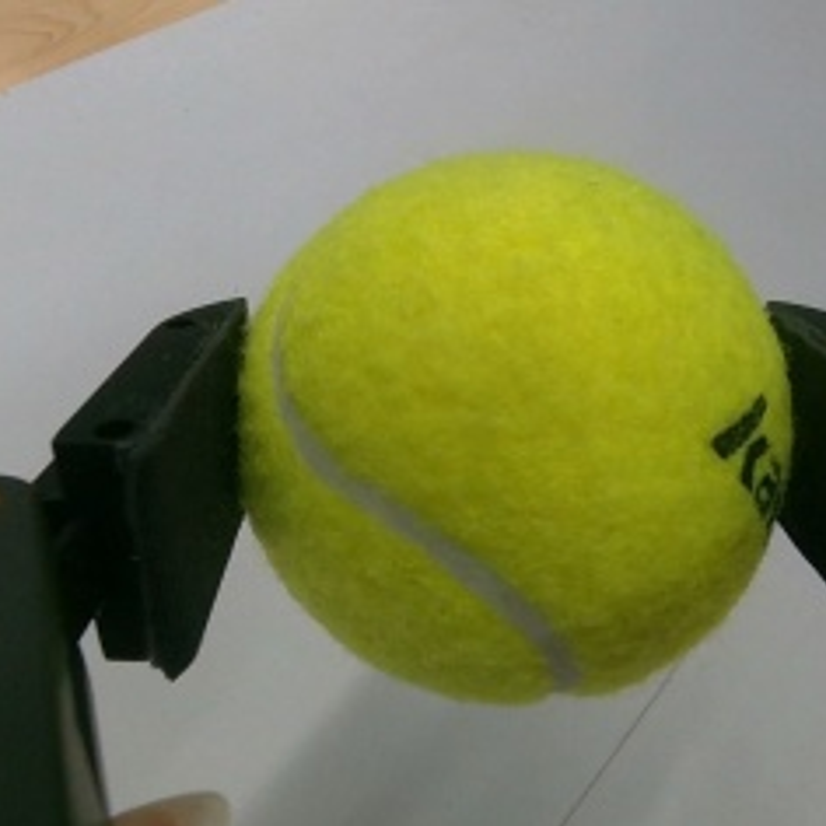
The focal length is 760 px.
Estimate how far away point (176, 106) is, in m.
0.28
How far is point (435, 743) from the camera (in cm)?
17.4
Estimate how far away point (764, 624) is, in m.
0.20
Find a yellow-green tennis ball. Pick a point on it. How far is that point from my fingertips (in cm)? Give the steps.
Where the fingertips would meet: at (488, 387), depth ~ 10.8 cm
Yellow-green tennis ball: at (512, 393), depth ~ 5.9 cm
Ahead = object depth - fingertip depth = 5.9 - 10.8 = -4.9 cm
Right of the fingertips ~ 0.0 cm
Down from the fingertips ~ 0.3 cm
Distance = sqrt(ahead**2 + right**2 + down**2) = sqrt((-4.9)**2 + 0.0**2 + 0.3**2) = 4.9 cm
